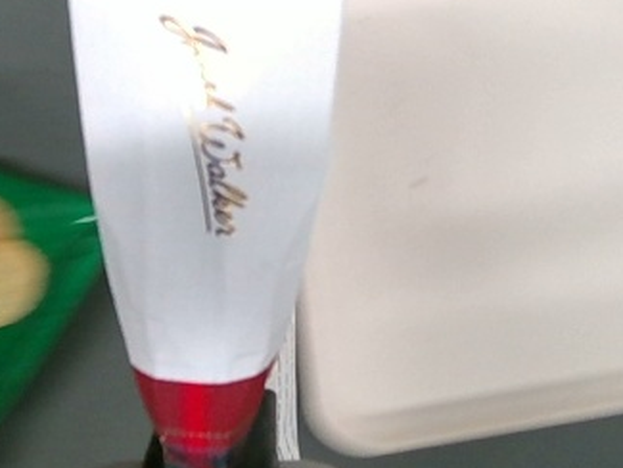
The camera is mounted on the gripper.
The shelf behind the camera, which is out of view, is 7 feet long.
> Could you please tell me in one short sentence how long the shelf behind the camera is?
The shelf behind the camera is 7 feet long.
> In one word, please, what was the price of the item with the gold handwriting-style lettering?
Unknown
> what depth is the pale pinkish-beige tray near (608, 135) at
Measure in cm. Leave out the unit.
36.1
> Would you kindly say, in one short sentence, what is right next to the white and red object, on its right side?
A pale beige tray-like object is to its right.
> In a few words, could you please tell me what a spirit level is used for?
Checking whether surfaces are level
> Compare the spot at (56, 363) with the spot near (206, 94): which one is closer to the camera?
spot near (206, 94)
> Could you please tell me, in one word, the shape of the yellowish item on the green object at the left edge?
Round
